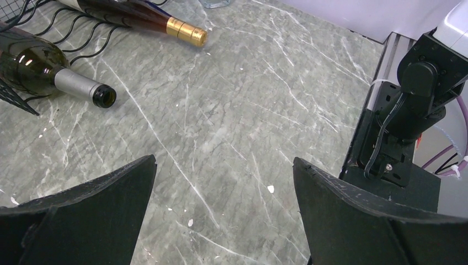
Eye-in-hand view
1. Suppose a toy car drives from the black cap at (104, 96) straight to the photo's right side. Does it have to cross the middle of the photo?
yes
2. Seen through the front of a slide of this image, which side holds the bottle at (36, 73), left or right?
left
